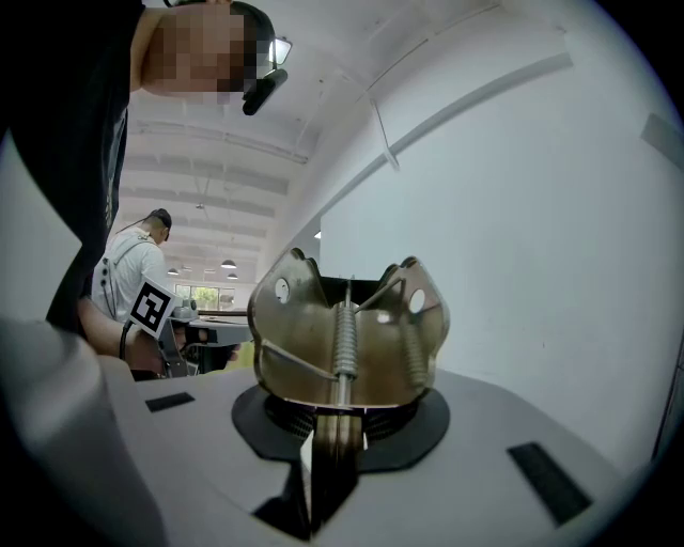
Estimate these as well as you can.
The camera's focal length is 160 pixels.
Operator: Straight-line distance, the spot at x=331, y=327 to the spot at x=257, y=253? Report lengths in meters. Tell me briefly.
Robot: Close to 5.90m.
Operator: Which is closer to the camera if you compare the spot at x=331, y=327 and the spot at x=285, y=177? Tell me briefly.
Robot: The spot at x=331, y=327 is closest.
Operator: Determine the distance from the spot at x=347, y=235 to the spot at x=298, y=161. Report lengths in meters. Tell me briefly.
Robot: Close to 1.92m.
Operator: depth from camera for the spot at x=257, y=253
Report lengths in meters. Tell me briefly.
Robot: Roughly 5.15m from the viewpoint.
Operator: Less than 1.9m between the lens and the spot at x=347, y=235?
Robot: yes
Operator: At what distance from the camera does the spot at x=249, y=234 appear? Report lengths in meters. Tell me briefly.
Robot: Maybe 4.67m.
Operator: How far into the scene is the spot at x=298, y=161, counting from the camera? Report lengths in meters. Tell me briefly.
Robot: About 2.26m from the camera.
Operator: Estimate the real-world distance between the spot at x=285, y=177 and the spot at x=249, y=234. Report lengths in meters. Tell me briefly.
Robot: My estimate is 2.60m.
